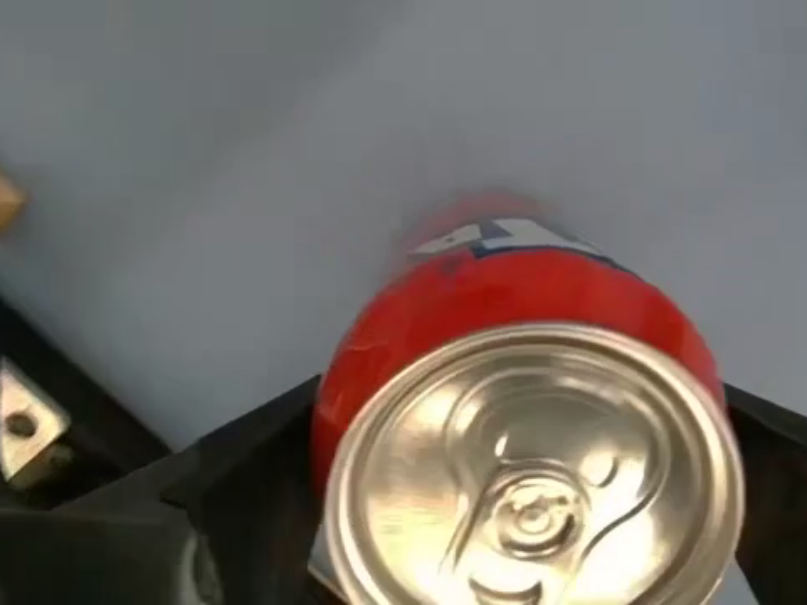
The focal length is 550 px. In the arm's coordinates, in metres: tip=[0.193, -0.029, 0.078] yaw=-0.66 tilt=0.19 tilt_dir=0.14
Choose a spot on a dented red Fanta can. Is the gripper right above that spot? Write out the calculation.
Dented red Fanta can: at (528, 473)
Spot straight below the gripper: (511, 402)
Error right in the picture ~ -0.005 m (as if seen from straight overhead; perspective puts the point's pixel right of the landing spot)
Error up in the picture ~ 0.004 m
Picture right, in the arm's axes = (cos(yaw), sin(yaw)) = (cos(-0.66), sin(-0.66)) = (0.790, -0.613)
Picture up, in the arm's axes = (-sin(yaw), cos(yaw)) = (0.613, 0.790)
Move = error right * picture right + error up * picture up = -0.005 * (0.790, -0.613) + 0.004 * (0.613, 0.790) = (-0.001, 0.006) m
Goal = tip + move = (0.193, -0.029) + (-0.001, 0.006) = (0.192, -0.023) m
Length of the move = sqrt((-0.001)**2 + 0.006**2) = 0.006 m
Lined up (within 0.02 m)? 0.006 < 0.02, so yes
